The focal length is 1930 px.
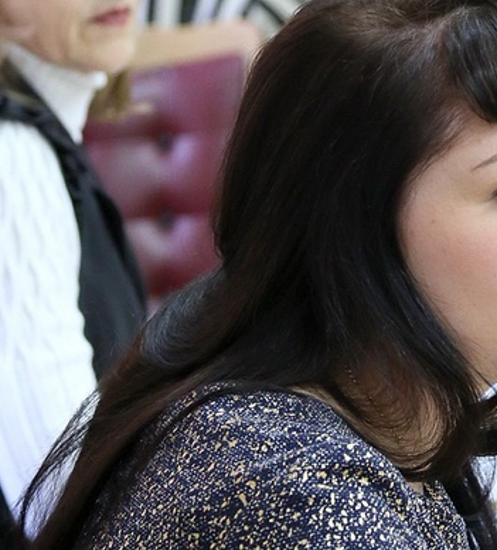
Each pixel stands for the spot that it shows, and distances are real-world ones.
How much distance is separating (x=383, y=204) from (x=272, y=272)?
0.08 meters

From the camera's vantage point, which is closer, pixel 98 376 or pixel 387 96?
pixel 387 96

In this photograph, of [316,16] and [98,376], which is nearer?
[316,16]

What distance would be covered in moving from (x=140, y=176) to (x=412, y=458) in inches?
60.9

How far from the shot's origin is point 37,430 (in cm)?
185

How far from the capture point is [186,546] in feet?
3.64

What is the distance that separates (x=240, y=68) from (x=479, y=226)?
157 cm

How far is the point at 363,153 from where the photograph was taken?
119cm

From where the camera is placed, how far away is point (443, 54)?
120 cm

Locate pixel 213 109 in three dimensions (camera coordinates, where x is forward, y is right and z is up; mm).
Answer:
(2721, -50, 234)

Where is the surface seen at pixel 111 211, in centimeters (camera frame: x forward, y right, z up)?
(209, -15, 7)

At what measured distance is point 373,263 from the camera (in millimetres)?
1200

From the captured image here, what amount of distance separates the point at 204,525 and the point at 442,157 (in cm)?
27

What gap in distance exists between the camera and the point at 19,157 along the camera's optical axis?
1937 mm

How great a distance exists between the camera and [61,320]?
190 centimetres

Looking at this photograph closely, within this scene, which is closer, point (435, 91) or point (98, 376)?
point (435, 91)

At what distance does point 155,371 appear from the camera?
1.26m

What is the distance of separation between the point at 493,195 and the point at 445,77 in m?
0.08

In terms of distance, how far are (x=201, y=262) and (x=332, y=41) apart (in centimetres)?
154

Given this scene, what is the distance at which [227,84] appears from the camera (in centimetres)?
273

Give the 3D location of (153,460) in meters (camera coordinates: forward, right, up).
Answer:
(1.17, -0.06, -0.11)
